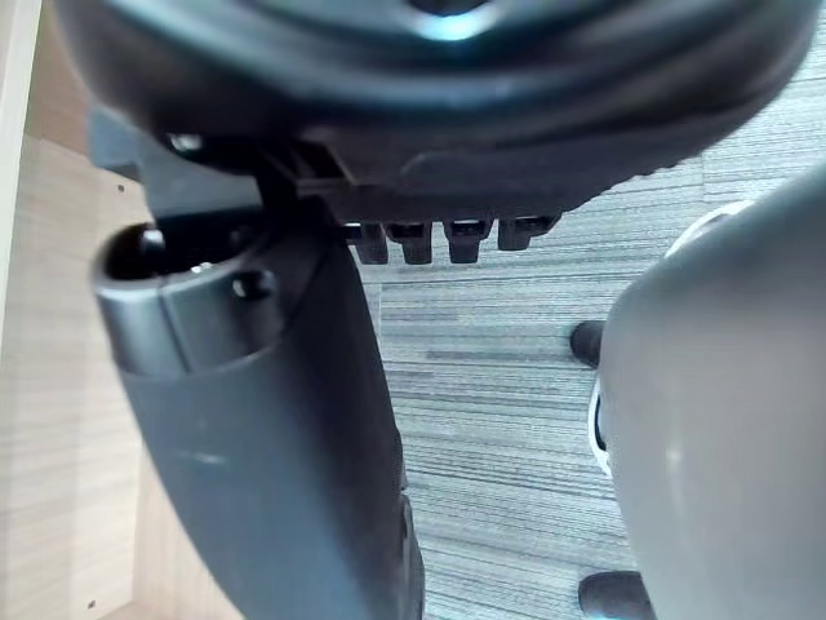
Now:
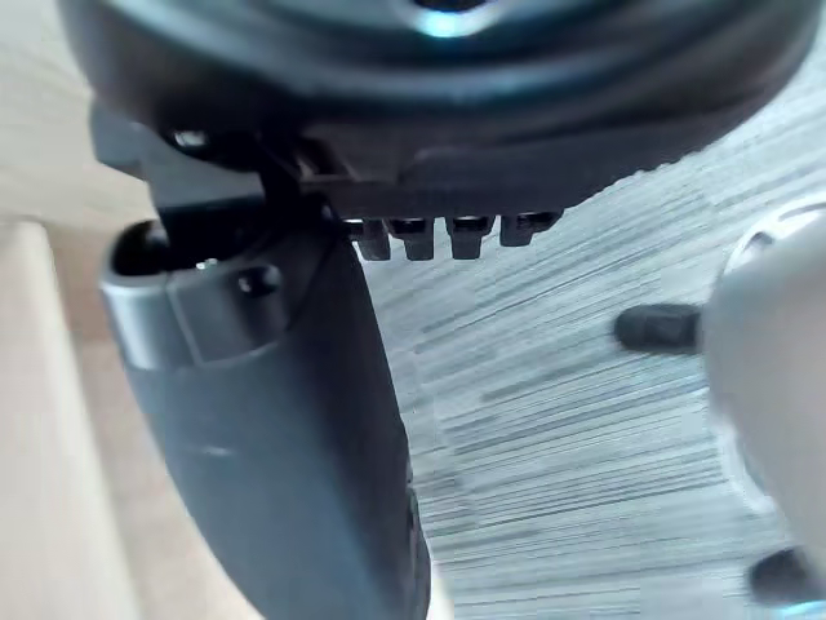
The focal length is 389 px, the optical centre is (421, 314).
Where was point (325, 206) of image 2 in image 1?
on the gripper
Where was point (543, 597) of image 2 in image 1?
hidden
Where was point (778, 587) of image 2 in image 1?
[602, 599]
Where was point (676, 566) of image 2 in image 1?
[530, 554]
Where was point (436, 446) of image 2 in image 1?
hidden
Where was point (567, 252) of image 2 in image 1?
[560, 250]
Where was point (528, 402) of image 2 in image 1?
[466, 371]
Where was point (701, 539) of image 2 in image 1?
[560, 539]
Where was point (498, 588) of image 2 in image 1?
hidden
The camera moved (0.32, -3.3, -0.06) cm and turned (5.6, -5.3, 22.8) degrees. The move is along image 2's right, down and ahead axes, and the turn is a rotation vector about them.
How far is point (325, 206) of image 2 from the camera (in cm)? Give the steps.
Same point in image 1: it moves with the camera, so can't triangulate
Depth ≈ 6.3 cm
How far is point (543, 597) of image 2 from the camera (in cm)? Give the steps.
Same point in image 1: hidden, so can't triangulate
Depth ≈ 59.9 cm
